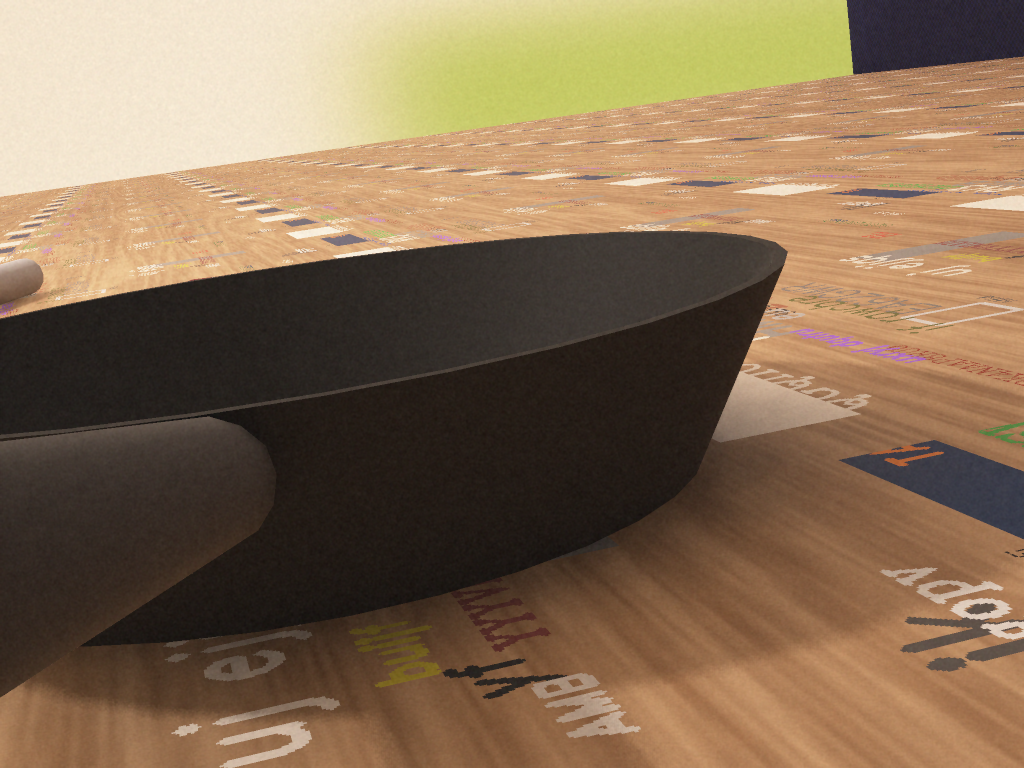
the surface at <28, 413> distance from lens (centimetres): 41.3
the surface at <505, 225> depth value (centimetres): 104.0
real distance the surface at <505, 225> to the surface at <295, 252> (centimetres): 15.3
